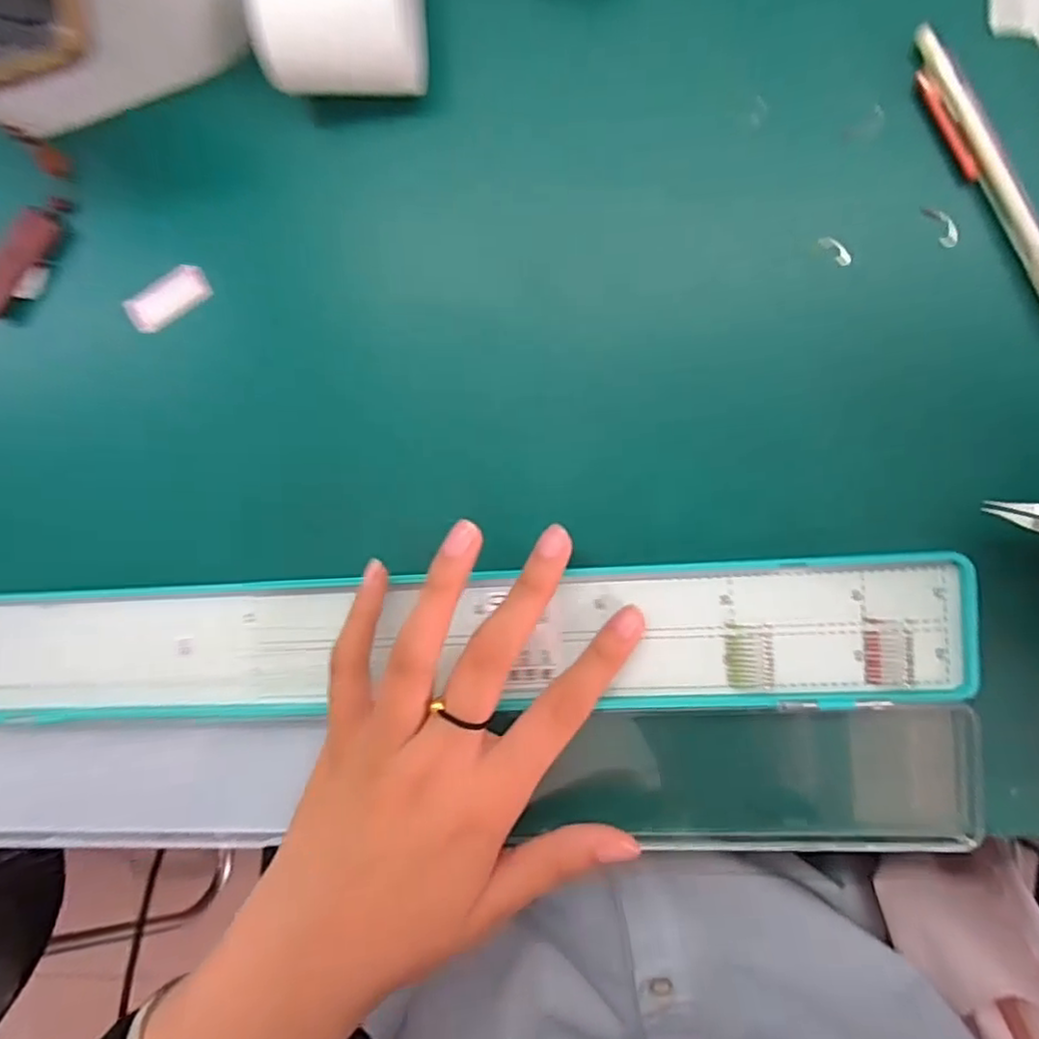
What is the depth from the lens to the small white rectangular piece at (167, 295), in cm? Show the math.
Edge pixels: (131, 324), (205, 275)
Real span across the view ≈ 3.8 cm
Span in the image = sqrt((205 - 131)^2 + (324 - 275)^2) = 89 px
Focal length ≈ 660 px
Depth = focal length * real span / span in the image = 660 * 3.8 / 89 = 28.2 cm
